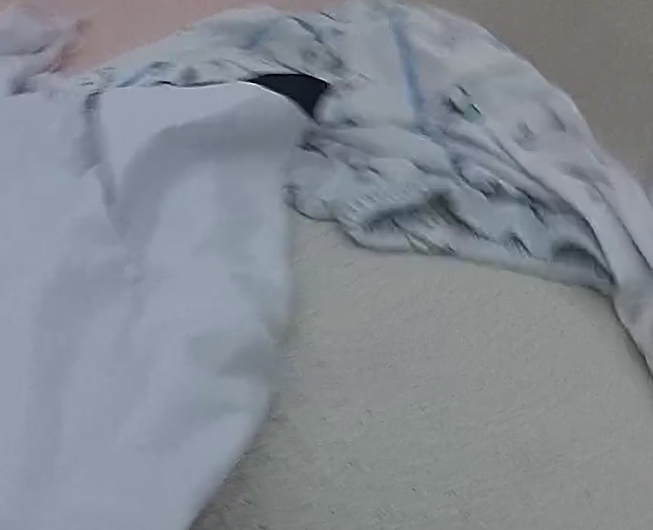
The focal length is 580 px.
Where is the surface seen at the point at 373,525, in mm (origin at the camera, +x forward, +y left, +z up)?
(152, -16, -71)

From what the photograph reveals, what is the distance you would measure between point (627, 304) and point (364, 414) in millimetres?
132

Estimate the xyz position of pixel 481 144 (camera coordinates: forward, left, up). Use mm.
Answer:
(255, -71, 57)

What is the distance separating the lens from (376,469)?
0.543ft

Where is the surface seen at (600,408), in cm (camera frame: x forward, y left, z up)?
(20.4, -10.8, -4.6)

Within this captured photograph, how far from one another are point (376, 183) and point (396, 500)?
0.128 m

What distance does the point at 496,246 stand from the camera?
0.792 feet

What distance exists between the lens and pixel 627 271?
226 millimetres

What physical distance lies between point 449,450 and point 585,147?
0.173m

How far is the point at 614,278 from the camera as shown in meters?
0.228

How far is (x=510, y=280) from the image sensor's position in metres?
0.240

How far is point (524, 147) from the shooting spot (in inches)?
10.19

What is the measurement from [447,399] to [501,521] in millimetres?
44

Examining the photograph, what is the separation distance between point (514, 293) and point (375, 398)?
0.285ft

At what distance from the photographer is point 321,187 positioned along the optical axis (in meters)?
0.241

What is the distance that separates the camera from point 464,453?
0.578 ft

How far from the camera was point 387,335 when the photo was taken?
20.4 cm
